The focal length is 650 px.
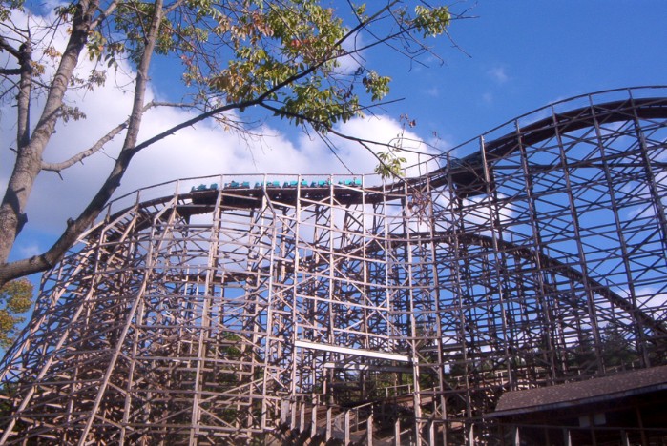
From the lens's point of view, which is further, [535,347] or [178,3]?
[535,347]

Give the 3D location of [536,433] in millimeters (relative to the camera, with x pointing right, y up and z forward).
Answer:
(3489, -3612, 11094)

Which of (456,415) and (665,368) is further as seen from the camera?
(456,415)

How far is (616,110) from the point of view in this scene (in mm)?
18531

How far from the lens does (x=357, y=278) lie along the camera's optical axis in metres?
21.5

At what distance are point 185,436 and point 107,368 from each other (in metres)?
2.71

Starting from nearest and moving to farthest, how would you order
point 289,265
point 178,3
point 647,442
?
point 178,3
point 647,442
point 289,265

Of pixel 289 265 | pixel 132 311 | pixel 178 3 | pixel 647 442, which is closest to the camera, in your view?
pixel 178 3

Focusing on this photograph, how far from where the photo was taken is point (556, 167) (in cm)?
1878

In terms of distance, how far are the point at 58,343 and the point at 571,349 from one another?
1409 centimetres

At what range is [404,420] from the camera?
17844 millimetres

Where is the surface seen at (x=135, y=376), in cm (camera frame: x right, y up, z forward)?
(-564, -438, 1836)

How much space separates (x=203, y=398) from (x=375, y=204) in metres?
8.51

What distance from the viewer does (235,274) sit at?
22375 millimetres

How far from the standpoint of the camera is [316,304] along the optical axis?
20.7m

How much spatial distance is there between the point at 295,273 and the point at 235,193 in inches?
171

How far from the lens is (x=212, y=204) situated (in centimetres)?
2195

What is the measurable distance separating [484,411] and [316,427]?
4850mm

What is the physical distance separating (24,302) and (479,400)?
21651 mm

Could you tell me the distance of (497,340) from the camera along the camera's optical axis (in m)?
18.2

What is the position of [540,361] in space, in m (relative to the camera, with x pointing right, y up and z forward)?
(5.44, -3.65, 16.98)

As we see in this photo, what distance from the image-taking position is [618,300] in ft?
61.9

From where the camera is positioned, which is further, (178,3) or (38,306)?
(38,306)
